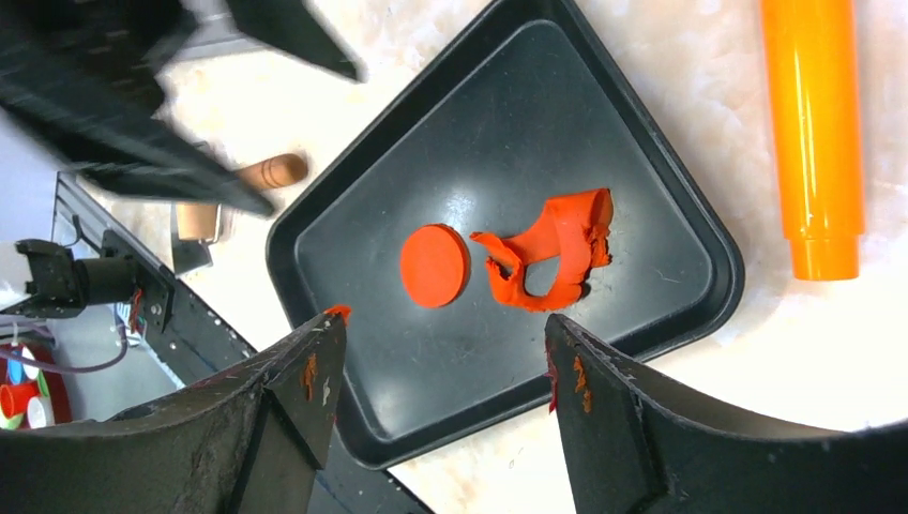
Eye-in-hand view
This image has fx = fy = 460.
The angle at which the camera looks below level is 57°.
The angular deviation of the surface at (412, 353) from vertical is 90°.
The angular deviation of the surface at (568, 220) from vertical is 80°.
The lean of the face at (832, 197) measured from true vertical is 77°.
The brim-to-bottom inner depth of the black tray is 2.4 centimetres.
